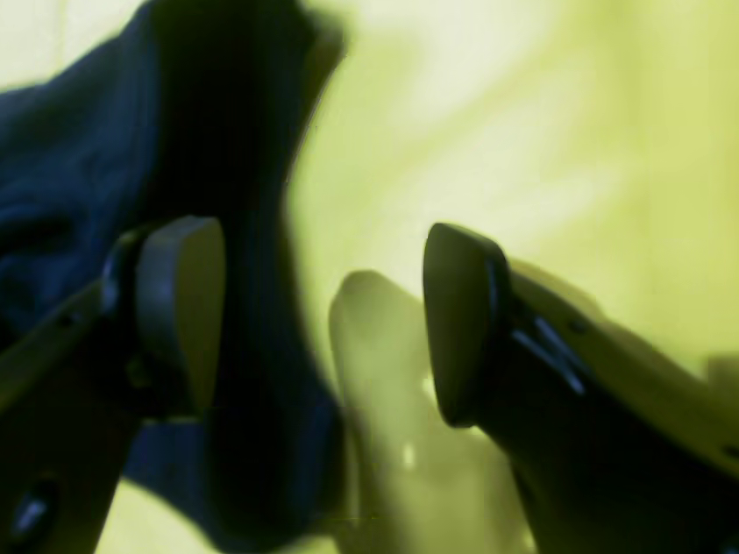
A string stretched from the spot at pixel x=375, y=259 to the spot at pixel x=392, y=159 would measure 3.5 cm.
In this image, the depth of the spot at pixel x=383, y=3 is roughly 17.2 cm.
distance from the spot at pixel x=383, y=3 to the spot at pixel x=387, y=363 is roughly 12.7 cm
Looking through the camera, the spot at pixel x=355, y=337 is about 16.5 cm away.
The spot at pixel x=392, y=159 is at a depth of 16.6 cm.
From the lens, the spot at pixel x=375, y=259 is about 16.5 cm away.
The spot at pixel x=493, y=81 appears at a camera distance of 15.9 cm.
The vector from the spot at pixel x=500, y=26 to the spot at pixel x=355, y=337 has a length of 11.2 cm.
